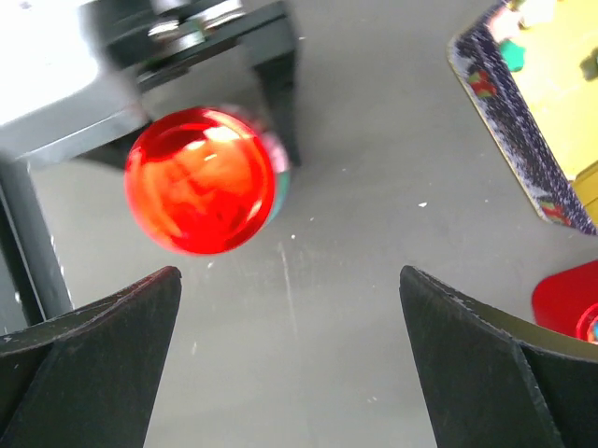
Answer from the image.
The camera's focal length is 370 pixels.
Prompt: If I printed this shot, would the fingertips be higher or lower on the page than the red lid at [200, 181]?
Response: lower

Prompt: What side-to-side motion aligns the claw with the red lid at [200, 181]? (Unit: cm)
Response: left by 3.7 centimetres

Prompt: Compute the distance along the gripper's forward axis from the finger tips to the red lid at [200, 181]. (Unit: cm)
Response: 3.1 centimetres

